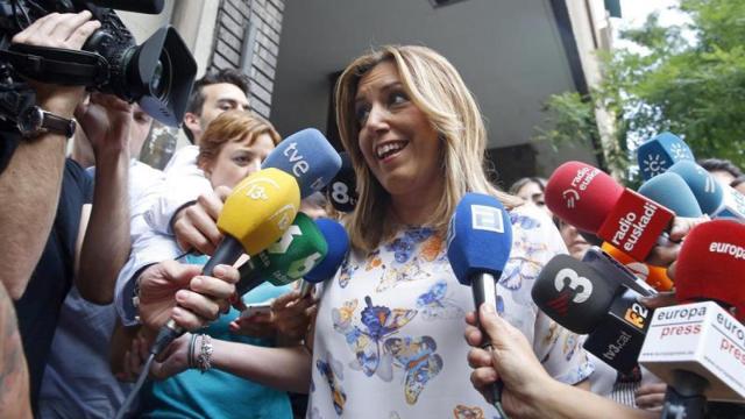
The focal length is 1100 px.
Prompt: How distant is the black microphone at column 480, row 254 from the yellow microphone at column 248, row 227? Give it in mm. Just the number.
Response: 247

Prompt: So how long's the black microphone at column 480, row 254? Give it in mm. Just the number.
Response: 238

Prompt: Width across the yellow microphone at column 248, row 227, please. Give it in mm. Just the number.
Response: 66

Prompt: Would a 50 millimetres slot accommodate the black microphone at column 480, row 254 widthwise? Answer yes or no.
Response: no

